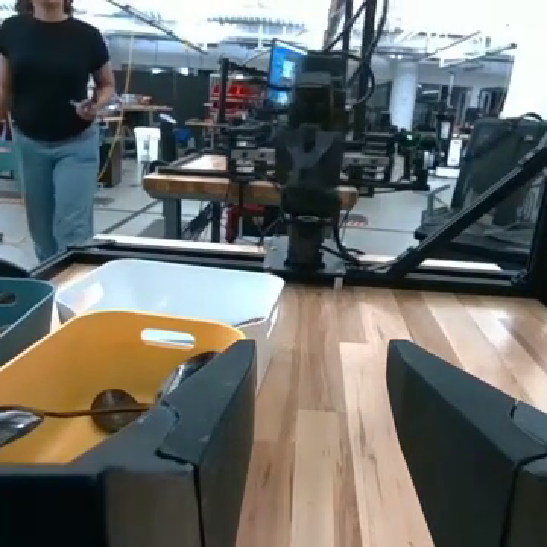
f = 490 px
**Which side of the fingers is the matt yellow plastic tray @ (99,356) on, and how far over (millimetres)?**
Left 166 millimetres.

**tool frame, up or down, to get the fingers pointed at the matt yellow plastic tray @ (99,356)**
Down.

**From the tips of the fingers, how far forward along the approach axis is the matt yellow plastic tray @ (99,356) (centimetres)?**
27.0 centimetres.

